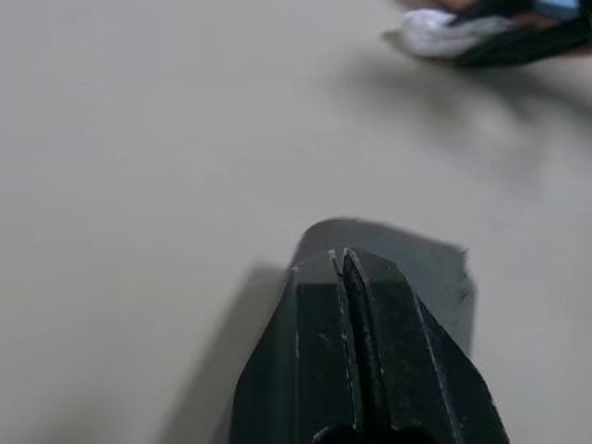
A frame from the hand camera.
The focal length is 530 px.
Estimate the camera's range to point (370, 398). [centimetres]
Roughly 6.1 centimetres.
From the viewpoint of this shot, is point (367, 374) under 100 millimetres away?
Yep.
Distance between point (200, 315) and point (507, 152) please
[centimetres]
Roughly 17.8 centimetres.
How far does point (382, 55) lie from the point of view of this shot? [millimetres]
Roughly 315 millimetres.
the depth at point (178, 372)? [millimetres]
Roughly 162 millimetres.
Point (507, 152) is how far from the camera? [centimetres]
Roughly 26.6 centimetres.
